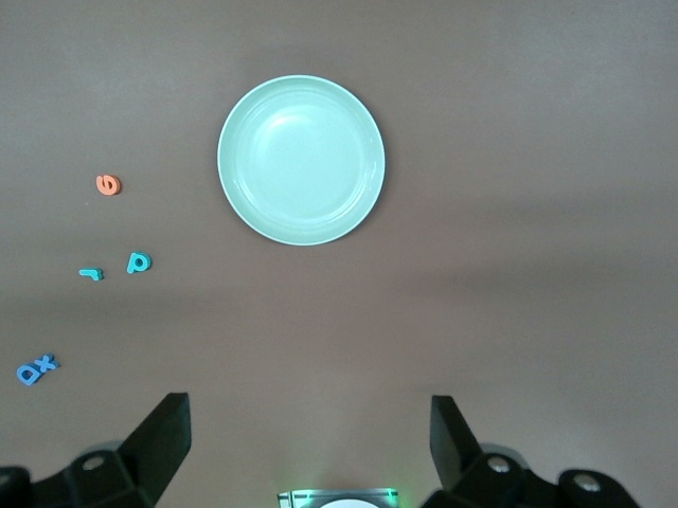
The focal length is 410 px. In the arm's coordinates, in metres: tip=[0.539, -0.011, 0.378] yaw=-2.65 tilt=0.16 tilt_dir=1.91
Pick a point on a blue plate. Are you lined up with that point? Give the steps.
Blue plate: at (300, 152)
Going straight down, the gripper lands at: (337, 222)
Gap right in the image ≈ -0.045 m
Gap up in the image ≈ 0.086 m
Image right, in the arm's axes = (cos(yaw), sin(yaw)) = (cos(-2.65), sin(-2.65)) = (-0.882, -0.472)
Image up, in the arm's axes = (-sin(yaw), cos(yaw)) = (0.472, -0.882)
Move = gap right × image right + gap up × image up = -0.045 × (-0.882, -0.472) + 0.086 × (0.472, -0.882) = (0.080, -0.055) m
New position = tip + move = (0.539, -0.011) + (0.080, -0.055) = (0.619, -0.066) m
Length of the move = √(0.080² + (-0.055)²) = 0.097 m
Lined up (within 0.02 m)? 0.097 ≥ 0.02, so no
